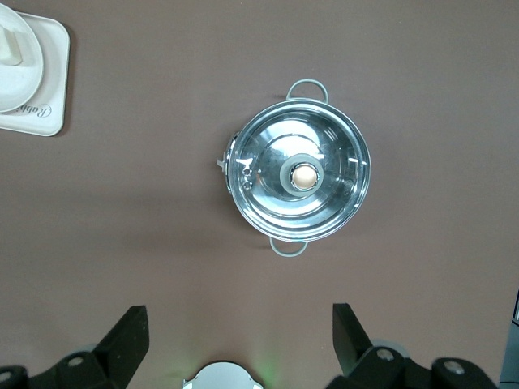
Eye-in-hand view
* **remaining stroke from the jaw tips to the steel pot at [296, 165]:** 32.9cm
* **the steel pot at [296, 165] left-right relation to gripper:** right
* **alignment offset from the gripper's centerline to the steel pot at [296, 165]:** right 6.7cm; up 6.8cm
